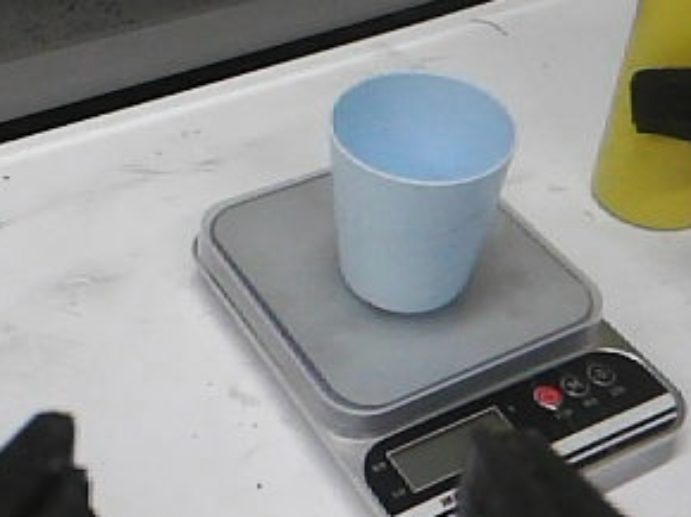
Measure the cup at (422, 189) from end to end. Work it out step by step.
Real size ≈ 10.0 cm
Edge pixels: (422, 75), (422, 310)
Size in pixels = 310 - 75 = 235 px
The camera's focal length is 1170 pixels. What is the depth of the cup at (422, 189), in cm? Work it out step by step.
Distance = focal length · real size / size in pixels = 1170 · 10.0 / 235 = 49.8 cm
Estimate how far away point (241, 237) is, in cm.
53.8
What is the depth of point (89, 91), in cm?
66.8
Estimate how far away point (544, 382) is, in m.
0.49
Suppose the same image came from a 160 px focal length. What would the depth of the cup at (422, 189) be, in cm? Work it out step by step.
Distance = focal length · real size / size in pixels = 160 · 10.0 / 235 = 6.8 cm
